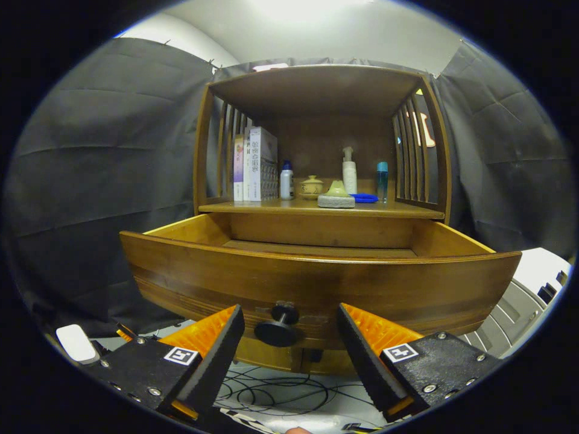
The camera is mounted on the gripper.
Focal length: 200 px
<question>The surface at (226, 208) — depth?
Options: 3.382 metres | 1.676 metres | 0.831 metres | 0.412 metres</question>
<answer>0.412 metres</answer>
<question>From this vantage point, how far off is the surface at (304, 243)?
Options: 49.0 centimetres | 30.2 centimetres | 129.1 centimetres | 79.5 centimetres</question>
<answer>49.0 centimetres</answer>
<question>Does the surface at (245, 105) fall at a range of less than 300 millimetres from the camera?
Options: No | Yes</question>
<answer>No</answer>
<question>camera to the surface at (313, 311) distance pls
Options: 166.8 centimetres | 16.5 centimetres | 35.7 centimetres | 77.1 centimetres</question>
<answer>16.5 centimetres</answer>
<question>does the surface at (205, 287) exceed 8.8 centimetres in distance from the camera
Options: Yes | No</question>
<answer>Yes</answer>
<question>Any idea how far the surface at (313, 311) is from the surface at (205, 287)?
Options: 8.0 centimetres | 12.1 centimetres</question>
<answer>12.1 centimetres</answer>
